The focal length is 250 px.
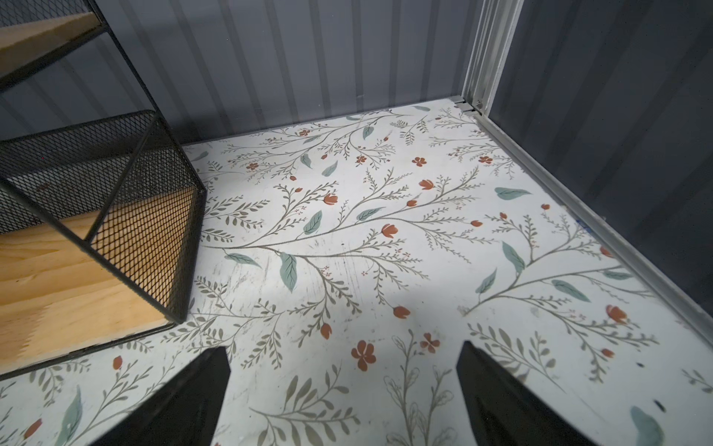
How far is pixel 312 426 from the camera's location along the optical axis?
0.149 m

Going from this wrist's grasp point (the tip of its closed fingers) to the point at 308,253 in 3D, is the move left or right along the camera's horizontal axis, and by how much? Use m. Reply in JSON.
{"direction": "left", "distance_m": 0.035}

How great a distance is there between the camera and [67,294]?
209mm

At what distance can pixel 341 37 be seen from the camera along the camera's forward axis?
1.211ft

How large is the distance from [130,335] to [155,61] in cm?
35.2

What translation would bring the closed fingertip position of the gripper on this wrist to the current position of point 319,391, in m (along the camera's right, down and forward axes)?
(-0.017, 0.053, 0.066)

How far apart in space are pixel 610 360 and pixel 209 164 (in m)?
0.429

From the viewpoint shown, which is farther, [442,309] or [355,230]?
[355,230]

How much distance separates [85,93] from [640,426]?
2.161 ft

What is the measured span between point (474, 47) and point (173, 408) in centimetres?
49.4

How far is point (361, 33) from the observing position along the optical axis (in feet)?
1.216

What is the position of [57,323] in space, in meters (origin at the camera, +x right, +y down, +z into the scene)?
(-0.223, 0.076, 0.193)

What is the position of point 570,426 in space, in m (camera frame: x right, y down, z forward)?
(0.056, 0.048, 0.062)

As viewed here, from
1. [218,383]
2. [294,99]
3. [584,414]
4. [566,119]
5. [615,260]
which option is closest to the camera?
[218,383]

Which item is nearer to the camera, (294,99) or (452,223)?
(452,223)

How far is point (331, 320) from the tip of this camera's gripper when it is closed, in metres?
0.098

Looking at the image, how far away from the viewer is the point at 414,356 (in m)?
0.169

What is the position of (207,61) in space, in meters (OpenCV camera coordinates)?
(-0.202, -0.214, 0.365)

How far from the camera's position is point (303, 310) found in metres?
0.197

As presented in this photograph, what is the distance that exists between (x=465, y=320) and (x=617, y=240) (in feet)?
0.536

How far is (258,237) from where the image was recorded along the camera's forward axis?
0.820ft

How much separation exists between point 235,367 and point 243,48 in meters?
0.381

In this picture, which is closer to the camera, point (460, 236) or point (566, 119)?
point (460, 236)

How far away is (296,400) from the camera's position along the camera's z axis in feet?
0.521

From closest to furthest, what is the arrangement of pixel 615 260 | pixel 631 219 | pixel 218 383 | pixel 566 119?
pixel 218 383 < pixel 615 260 < pixel 631 219 < pixel 566 119

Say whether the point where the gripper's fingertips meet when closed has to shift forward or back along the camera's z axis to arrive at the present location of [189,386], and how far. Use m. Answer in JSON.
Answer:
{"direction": "back", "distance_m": 0.023}

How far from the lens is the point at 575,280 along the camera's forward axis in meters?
0.194
